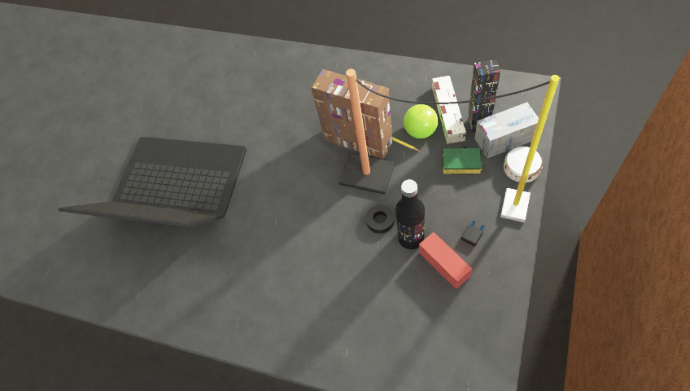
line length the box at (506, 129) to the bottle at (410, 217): 0.35 m
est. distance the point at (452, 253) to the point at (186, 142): 0.75 m
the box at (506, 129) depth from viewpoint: 1.28 m
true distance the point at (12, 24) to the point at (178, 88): 0.70 m
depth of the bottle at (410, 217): 1.11 m
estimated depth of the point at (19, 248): 1.37 m
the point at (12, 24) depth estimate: 1.80 m
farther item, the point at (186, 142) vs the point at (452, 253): the point at (186, 142)
